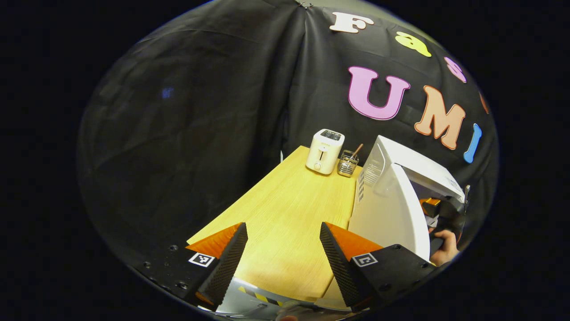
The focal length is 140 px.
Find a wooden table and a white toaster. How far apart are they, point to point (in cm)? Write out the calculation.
Wooden table: at (285, 213), depth ≈ 39.0 cm
White toaster: at (325, 151), depth ≈ 55.2 cm
Offset in the image plane ≈ 27.0 cm
Depth offset = 55.2 - 39.0 = 16.2 cm
Total distance = √(offset in the image plane² + depth offset²) = √(27.0² + 16.2²) = 31.5 cm
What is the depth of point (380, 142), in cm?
40.9
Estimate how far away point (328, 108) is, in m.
0.739
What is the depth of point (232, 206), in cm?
37.2
